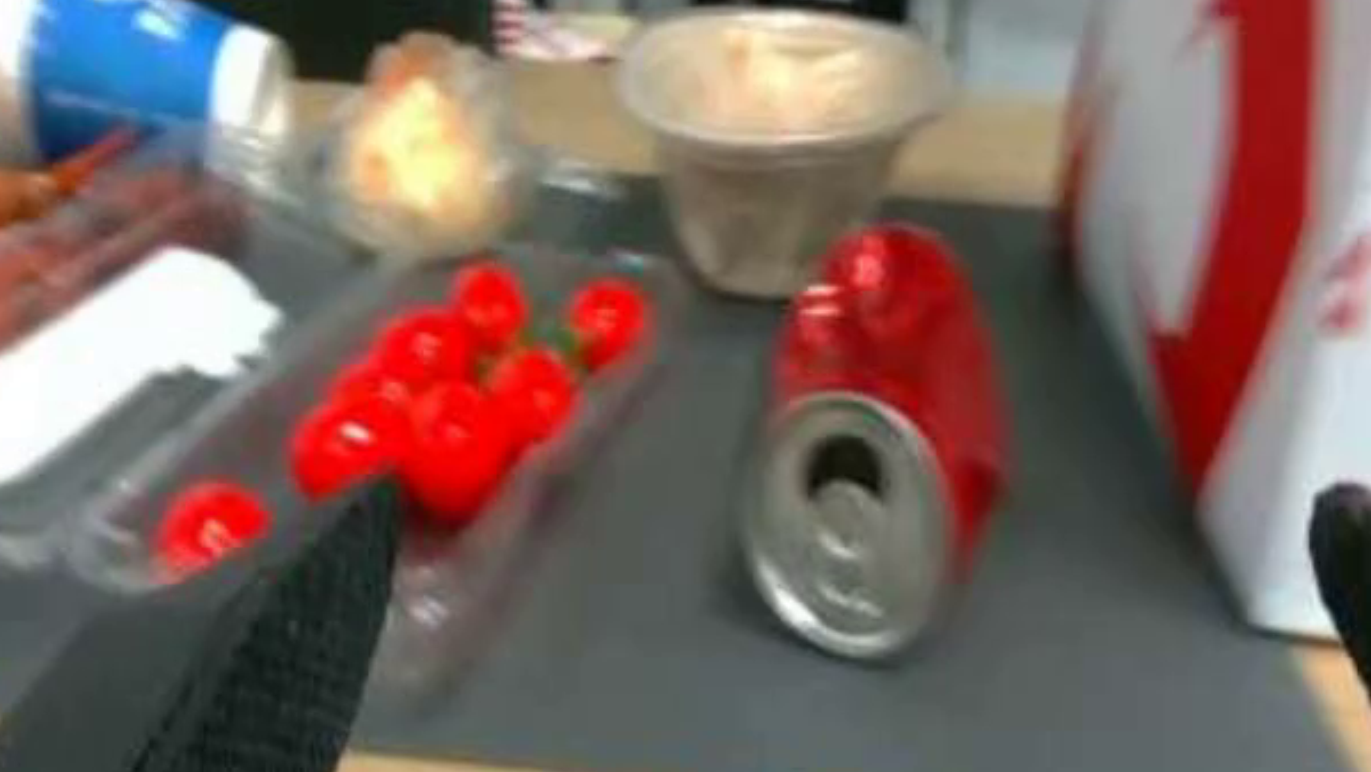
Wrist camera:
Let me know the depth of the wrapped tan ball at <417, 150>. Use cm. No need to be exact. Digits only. 48
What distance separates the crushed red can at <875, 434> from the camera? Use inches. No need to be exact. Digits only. 11
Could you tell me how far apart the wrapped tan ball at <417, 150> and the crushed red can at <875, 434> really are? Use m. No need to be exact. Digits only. 0.29
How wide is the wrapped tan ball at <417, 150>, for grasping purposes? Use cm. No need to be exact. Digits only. 8
